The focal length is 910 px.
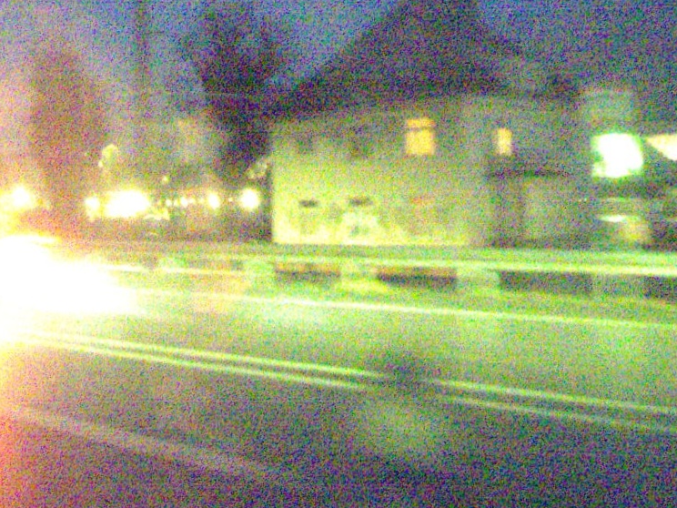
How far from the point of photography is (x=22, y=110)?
224 ft

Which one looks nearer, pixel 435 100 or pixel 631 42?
pixel 631 42

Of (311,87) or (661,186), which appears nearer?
(311,87)

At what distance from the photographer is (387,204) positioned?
1732 inches

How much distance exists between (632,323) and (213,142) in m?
59.9

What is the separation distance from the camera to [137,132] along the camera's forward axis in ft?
82.3

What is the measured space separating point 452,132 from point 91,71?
39187 mm

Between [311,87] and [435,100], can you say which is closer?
[435,100]

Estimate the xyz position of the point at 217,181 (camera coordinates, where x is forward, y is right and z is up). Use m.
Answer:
(68.94, -9.24, 5.40)

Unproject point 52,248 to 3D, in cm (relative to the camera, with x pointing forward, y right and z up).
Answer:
(1346, -433, 6)

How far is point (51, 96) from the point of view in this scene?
65.9m

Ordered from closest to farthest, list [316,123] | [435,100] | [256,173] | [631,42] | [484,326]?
1. [484,326]
2. [631,42]
3. [435,100]
4. [316,123]
5. [256,173]

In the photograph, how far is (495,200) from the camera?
139 feet

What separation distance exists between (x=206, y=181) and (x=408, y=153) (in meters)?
25.5

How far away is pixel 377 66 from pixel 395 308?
3349 cm

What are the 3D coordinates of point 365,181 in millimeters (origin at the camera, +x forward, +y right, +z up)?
(44714, 1297, 3458)

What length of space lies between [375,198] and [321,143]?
4.42 meters

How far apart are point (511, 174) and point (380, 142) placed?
639 centimetres

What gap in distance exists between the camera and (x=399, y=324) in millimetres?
11303

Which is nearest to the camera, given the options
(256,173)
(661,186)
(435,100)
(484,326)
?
(484,326)

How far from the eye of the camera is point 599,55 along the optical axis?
12.4 meters

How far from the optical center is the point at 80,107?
67901 mm

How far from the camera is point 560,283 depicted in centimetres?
1310
